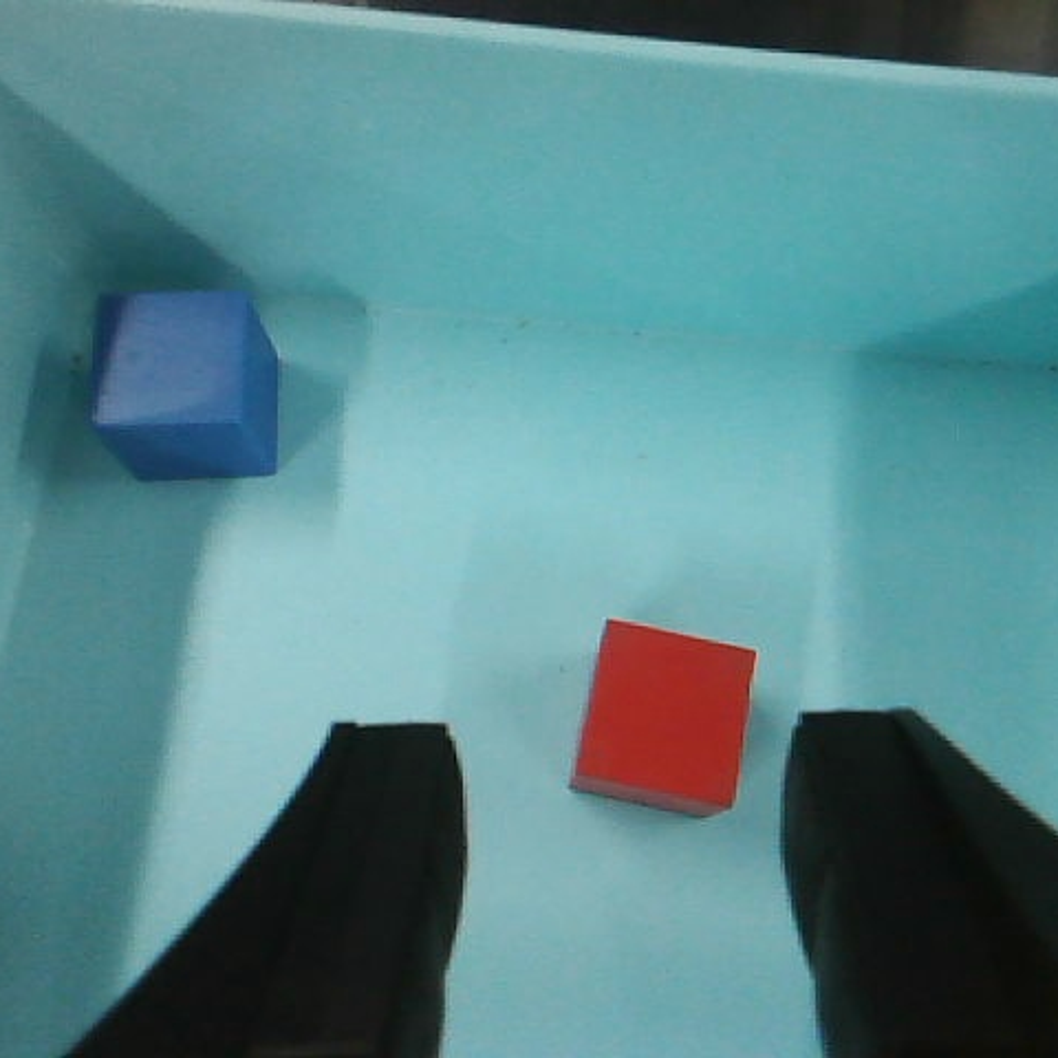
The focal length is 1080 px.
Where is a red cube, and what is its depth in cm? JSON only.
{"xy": [668, 704], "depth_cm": 24.7}
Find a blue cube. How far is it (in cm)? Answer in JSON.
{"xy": [184, 358], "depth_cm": 26.2}
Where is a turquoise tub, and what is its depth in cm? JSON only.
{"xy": [900, 380], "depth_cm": 31.9}
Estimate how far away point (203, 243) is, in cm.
28.9
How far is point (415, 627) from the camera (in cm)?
28.0
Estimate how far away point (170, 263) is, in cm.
29.7
